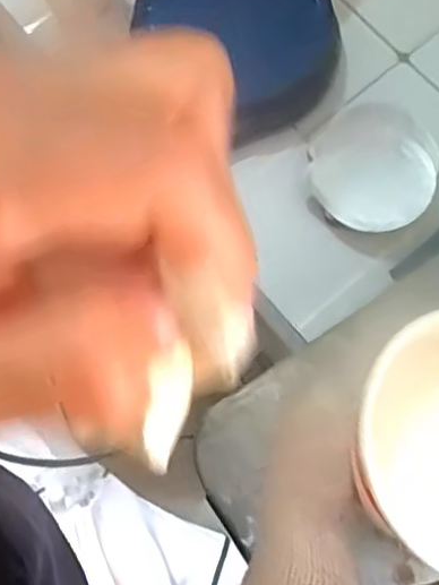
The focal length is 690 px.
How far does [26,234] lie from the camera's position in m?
0.125

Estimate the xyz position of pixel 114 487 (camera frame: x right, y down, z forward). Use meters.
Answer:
(-0.091, 0.165, 0.586)

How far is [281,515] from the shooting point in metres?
0.206

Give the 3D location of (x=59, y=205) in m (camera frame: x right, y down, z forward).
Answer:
(-0.029, -0.016, 0.122)

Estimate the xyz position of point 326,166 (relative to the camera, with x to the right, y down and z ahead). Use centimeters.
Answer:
(6.9, -8.4, 46.7)

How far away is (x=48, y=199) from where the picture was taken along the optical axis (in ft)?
0.398

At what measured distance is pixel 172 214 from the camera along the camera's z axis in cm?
12.1

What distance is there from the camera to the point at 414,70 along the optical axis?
523mm

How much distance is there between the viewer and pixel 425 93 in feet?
1.710

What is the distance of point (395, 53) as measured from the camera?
1.721ft

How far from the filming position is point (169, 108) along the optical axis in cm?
12.5

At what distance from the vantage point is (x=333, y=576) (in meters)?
0.200
